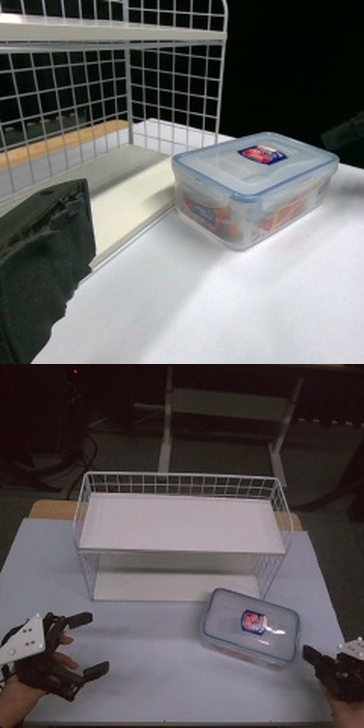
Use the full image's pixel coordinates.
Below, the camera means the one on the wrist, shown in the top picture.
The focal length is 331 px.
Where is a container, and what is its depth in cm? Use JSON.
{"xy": [254, 185], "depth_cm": 32.6}
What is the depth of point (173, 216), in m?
0.387
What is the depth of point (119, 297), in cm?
26.9
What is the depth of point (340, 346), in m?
0.245
